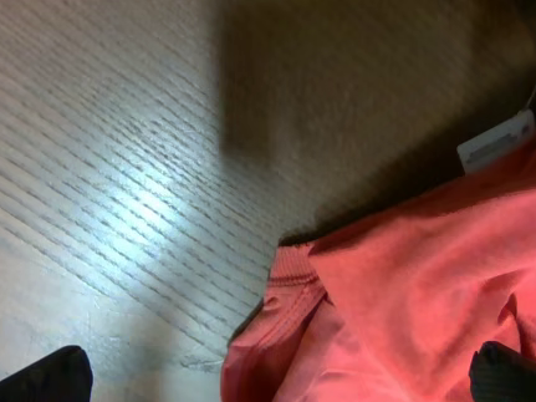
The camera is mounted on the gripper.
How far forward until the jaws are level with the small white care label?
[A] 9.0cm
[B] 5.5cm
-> A
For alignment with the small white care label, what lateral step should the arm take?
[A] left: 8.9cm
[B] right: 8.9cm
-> B
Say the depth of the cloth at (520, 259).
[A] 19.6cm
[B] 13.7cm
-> B
